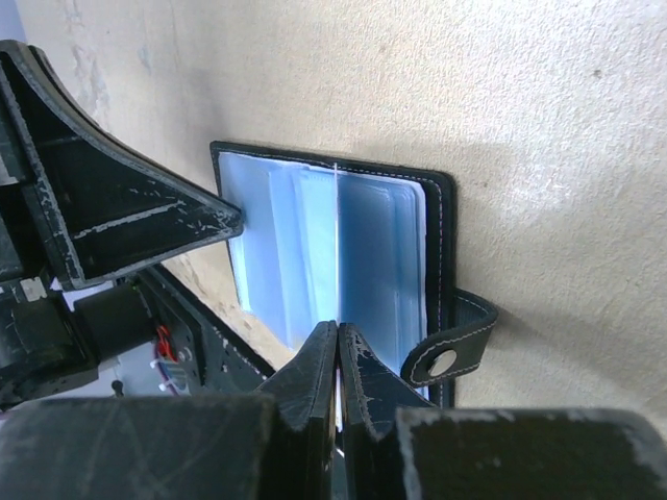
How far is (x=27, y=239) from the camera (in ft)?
0.61

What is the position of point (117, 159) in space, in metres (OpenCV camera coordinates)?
(-0.096, -0.040, 0.203)

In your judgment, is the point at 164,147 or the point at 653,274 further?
the point at 164,147

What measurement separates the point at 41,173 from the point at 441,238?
157 millimetres

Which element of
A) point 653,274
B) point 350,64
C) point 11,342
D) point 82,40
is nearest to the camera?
point 653,274

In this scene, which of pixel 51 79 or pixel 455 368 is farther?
pixel 51 79

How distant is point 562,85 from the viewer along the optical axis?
111 millimetres

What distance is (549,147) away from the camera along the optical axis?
0.12 m

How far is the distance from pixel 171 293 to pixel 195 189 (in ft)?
0.70

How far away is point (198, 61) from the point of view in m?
0.24

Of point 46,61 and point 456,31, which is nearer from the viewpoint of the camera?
point 456,31

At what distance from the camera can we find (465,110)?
133 mm

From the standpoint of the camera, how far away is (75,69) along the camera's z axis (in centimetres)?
41.5

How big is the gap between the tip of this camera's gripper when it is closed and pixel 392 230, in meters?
0.04

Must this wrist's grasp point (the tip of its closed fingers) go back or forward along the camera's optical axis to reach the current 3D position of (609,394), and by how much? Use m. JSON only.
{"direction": "back", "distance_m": 0.020}

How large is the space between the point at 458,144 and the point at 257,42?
4.30 inches

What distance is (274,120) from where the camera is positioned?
20.8 centimetres

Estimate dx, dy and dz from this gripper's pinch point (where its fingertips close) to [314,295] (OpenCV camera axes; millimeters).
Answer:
(-11, -7, 64)

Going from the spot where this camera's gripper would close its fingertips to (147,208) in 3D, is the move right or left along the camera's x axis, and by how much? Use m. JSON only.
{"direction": "left", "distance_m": 0.090}

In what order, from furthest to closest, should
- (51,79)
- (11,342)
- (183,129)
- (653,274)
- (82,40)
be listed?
(82,40) → (11,342) → (183,129) → (51,79) → (653,274)

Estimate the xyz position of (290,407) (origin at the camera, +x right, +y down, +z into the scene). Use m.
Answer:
(-0.007, 0.027, 0.076)

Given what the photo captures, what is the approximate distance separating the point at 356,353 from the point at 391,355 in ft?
0.26

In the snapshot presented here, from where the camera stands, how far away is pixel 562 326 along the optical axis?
0.13m

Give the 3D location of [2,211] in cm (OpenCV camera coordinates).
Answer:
(-12.6, -1.4, 17.3)

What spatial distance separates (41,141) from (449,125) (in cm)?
16.0

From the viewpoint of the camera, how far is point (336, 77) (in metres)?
0.17

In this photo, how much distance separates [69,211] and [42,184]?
18mm
